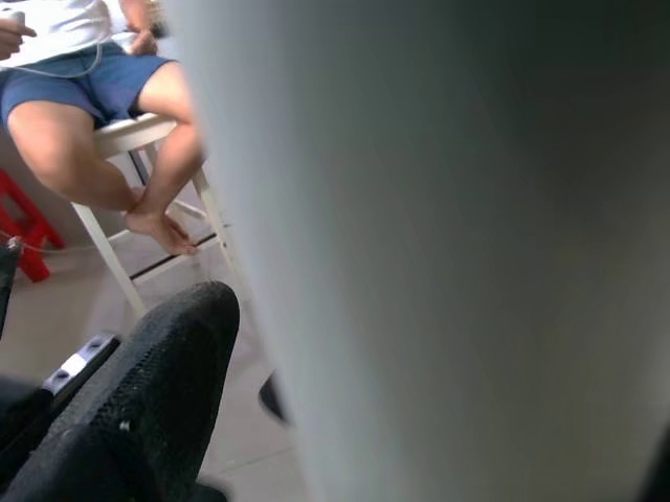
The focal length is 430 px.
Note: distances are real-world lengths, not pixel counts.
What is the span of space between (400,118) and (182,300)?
5.7cm

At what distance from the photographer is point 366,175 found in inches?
3.00

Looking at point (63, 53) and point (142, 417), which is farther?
point (63, 53)

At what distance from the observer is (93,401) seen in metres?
0.062

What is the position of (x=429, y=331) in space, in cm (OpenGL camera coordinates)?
(1.1, -1.0, -4.9)

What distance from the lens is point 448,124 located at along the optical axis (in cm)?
6.4

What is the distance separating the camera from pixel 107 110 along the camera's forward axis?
890 mm

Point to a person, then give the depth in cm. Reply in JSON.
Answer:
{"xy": [95, 95], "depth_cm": 88.1}

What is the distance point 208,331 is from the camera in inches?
3.10

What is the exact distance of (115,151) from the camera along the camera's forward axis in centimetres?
90.2

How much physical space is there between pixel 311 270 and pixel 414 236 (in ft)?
0.040

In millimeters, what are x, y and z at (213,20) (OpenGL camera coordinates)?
(-18, 34, -63)

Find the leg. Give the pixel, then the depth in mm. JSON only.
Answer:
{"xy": [449, 252], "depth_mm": 49}

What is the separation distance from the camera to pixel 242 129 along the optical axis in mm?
65

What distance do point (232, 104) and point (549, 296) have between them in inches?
1.99

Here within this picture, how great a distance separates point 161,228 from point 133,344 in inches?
40.65

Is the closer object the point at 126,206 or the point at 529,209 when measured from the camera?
the point at 529,209

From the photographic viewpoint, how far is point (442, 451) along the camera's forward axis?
0.052 metres
